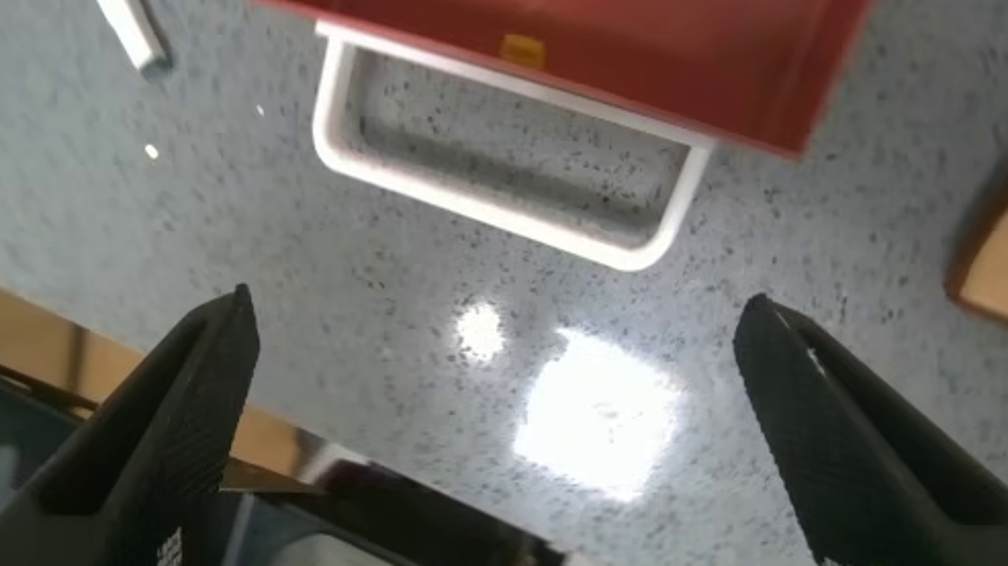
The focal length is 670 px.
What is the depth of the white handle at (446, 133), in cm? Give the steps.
Actual size: about 14.8 cm
Edge pixels: (317, 92), (686, 210)
Size in the image = sqrt((686 - 317)^2 + (210 - 92)^2) = 387 px
Distance from the camera = focal length * actual size / size in the image = 670 * 14.8 / 387 = 25.6 cm
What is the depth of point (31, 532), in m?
0.072
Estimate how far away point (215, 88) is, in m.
0.316
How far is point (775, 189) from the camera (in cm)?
25.9
